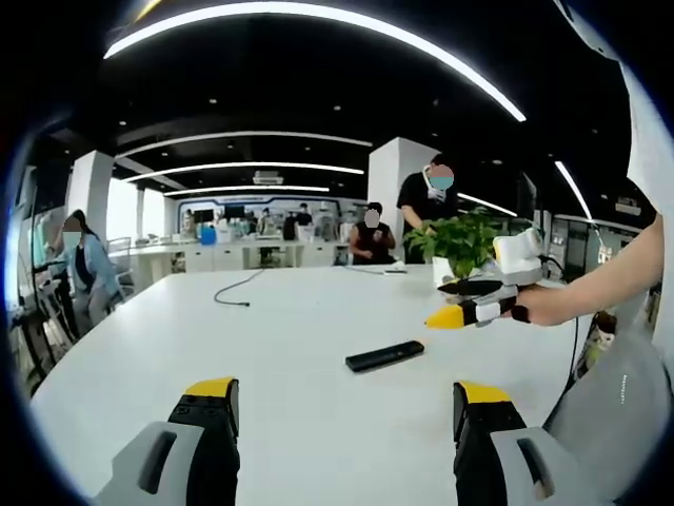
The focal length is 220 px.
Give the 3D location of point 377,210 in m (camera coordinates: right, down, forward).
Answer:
(0.322, -0.705, 2.432)

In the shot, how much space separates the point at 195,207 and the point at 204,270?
144.77 inches

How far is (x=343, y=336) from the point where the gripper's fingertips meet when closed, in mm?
337

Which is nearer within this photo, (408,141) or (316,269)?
(316,269)

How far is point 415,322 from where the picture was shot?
52.7 centimetres

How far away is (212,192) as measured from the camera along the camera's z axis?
4.69 metres

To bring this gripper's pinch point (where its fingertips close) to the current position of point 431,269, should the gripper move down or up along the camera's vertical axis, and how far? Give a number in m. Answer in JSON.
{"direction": "up", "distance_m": 0.073}

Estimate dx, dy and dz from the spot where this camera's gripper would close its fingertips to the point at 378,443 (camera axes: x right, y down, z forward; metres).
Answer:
(0.035, 0.137, 0.068)

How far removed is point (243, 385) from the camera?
0.27 metres

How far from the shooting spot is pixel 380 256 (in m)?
2.33

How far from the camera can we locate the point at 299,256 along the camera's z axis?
2980 mm

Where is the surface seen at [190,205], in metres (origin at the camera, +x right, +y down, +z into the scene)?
(-4.155, -1.778, 4.551)

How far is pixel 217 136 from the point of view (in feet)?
9.21

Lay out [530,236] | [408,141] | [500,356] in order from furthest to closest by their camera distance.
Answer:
[408,141] → [500,356] → [530,236]

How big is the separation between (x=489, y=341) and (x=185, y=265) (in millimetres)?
2914

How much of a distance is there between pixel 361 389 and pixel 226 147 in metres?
4.66

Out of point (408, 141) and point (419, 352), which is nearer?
point (419, 352)

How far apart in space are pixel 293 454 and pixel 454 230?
778 millimetres

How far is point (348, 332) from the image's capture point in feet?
1.54

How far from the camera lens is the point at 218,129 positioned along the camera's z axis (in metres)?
2.59

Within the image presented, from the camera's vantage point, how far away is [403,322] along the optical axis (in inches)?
20.87

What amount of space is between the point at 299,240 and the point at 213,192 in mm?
3471

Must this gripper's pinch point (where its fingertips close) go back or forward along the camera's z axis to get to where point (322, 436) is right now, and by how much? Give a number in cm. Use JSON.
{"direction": "forward", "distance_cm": 7.5}

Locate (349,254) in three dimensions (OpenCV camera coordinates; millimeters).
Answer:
(2, -225, 2735)

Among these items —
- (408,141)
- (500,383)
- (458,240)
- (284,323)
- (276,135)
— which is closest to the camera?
(500,383)

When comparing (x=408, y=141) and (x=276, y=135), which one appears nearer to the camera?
(x=408, y=141)

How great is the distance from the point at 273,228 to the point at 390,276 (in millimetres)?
3354
